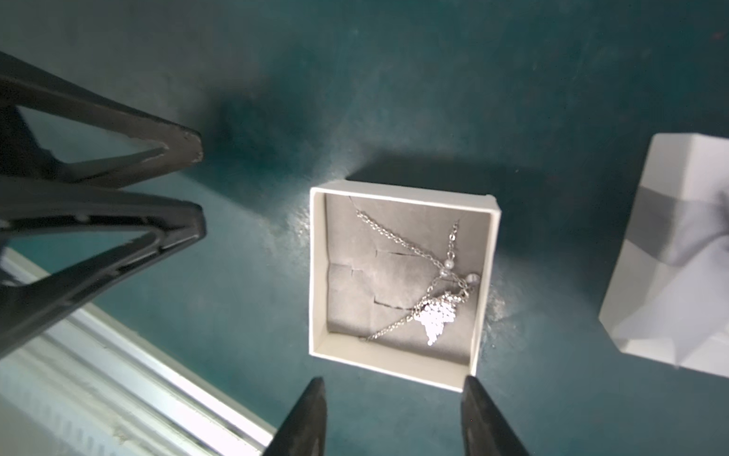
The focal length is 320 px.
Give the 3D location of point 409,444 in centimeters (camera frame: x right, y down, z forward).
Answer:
(2.7, 11.5, 18.3)

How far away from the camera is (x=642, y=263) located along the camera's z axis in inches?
4.34

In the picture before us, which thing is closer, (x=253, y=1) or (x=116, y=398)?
(x=253, y=1)

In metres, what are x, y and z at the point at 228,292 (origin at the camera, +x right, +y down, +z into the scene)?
(-0.081, 0.036, 0.198)

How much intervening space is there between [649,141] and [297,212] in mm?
156

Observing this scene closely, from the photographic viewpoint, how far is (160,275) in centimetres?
21.2

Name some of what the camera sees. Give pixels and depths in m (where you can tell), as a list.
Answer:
- open box (395, 365): 0.154 m
- necklace (437, 317)
- lid (707, 283): 0.095 m

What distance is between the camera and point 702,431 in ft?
0.429

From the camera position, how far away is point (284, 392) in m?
0.203

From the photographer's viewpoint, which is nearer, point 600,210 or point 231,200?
point 600,210

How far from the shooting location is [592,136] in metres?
0.118

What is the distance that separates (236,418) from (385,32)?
0.765 ft

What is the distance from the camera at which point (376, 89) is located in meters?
0.141

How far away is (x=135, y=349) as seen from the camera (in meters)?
0.233

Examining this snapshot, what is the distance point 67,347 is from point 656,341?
36.3 cm

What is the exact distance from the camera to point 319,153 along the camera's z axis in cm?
15.7

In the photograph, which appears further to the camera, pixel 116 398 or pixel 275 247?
pixel 116 398

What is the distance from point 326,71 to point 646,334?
6.17 inches
